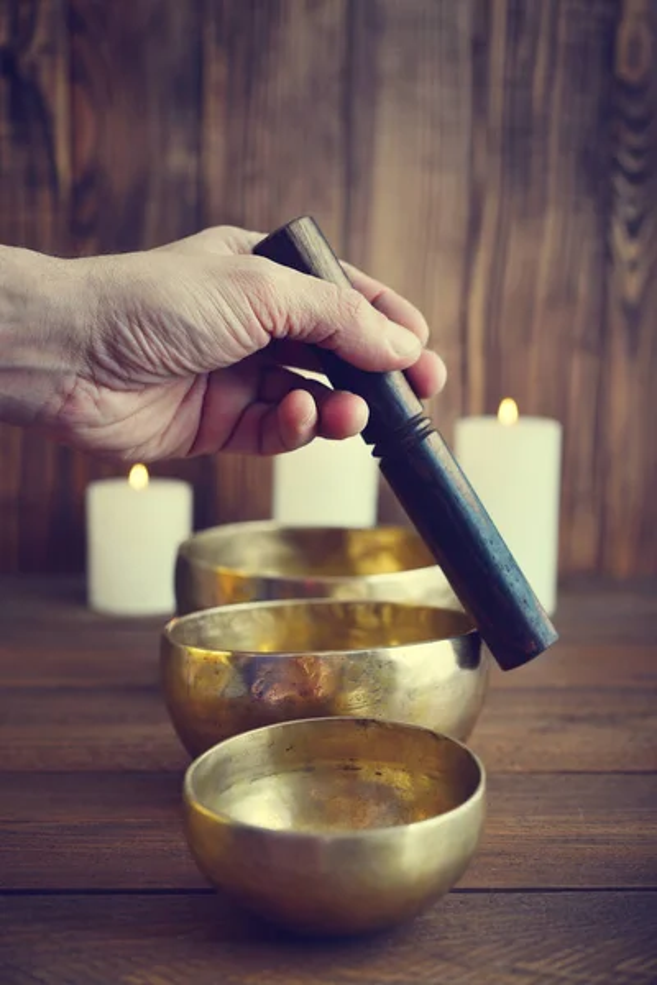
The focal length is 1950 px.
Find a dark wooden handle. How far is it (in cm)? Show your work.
Pixel: (429, 480)
Opposite edges: (284, 227), (531, 657)
Apparent size = √((531 - 284)² + (657 - 227)²) = 496 px
True size ≈ 19.7 cm
Distance = focal length · true size / apparent size = 1950 · 19.7 / 496 = 77.4 cm
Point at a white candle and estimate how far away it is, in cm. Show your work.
Pixel: (518, 486)
Opposite edges: (501, 403), (552, 613)
Apparent size = √((552 - 501)² + (613 - 403)²) = 216 px
True size ≈ 11.7 cm
Distance = focal length · true size / apparent size = 1950 · 11.7 / 216 = 105.6 cm
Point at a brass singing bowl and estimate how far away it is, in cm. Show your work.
Pixel: (319, 665)
Opposite edges: (161, 672), (487, 662)
Apparent size = √((487 - 161)² + (672 - 662)²) = 326 px
True size ≈ 12.2 cm
Distance = focal length · true size / apparent size = 1950 · 12.2 / 326 = 73.0 cm
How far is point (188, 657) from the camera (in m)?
0.728
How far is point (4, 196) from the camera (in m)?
1.149
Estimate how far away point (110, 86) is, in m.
1.141
